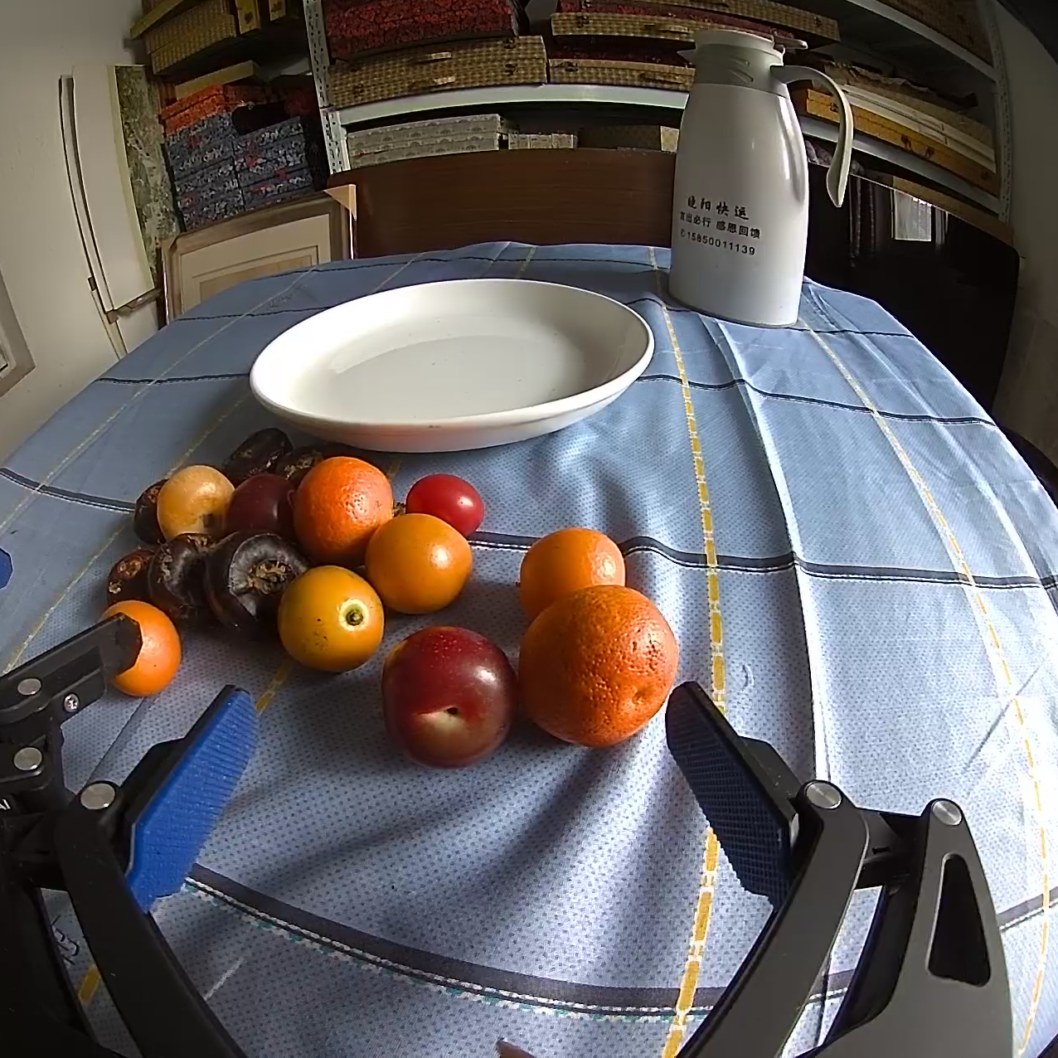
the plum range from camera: 5 inches
